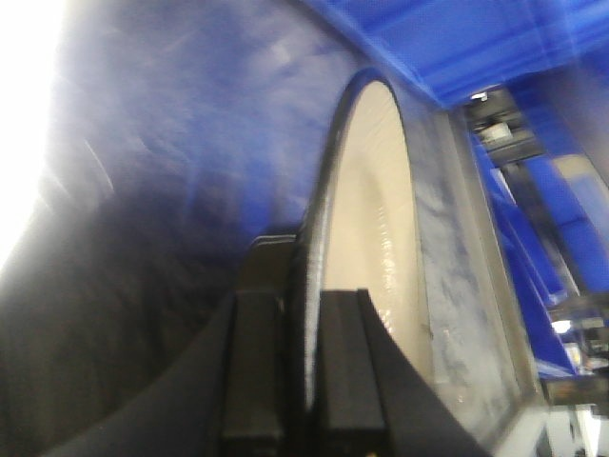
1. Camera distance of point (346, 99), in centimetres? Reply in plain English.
Estimated at 15.2 cm.
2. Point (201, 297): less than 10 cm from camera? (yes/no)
No
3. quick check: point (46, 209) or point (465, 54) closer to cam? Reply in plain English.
That would be point (46, 209).
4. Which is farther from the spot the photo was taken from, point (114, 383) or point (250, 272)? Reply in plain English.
I'd go with point (114, 383).
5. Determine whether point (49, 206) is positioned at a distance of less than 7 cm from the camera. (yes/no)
No
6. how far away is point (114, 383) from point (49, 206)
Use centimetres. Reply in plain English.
Around 6.8 cm, point to point.
